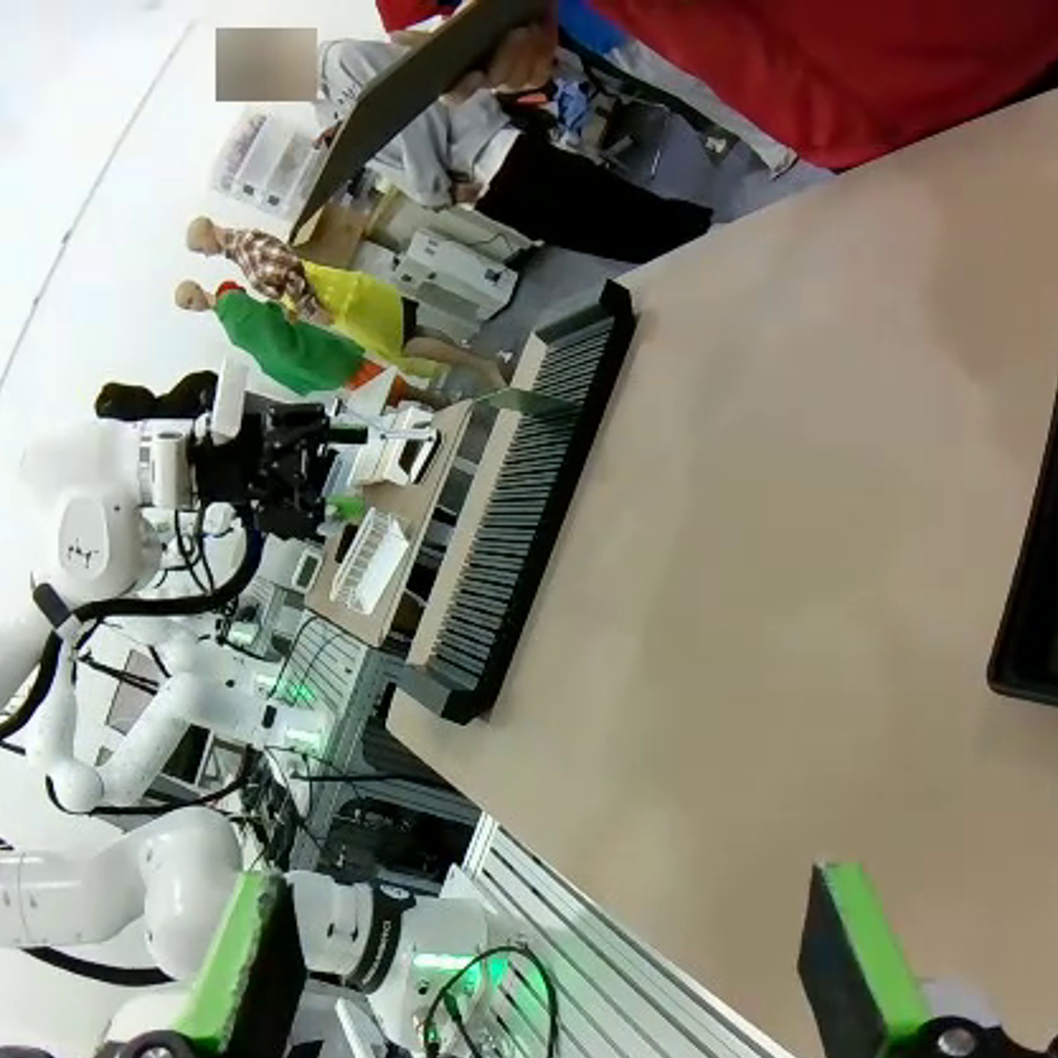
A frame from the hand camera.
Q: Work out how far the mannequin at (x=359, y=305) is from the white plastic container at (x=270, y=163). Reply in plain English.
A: The straight-line distance between the mannequin at (x=359, y=305) and the white plastic container at (x=270, y=163) is 52 inches.
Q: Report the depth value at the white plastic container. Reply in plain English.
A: In camera coordinates, the white plastic container has a depth of 173 inches.
